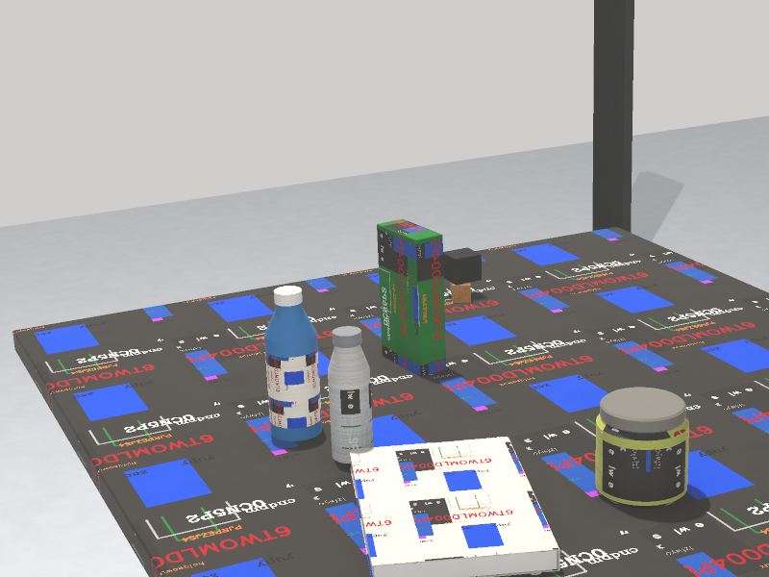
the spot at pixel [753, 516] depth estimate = 1.4 m.
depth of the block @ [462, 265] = 2.0 m.
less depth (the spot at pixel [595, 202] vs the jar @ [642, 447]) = The jar @ [642, 447].
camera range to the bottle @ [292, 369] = 1.5 m.
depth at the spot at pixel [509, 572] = 1.3 m.
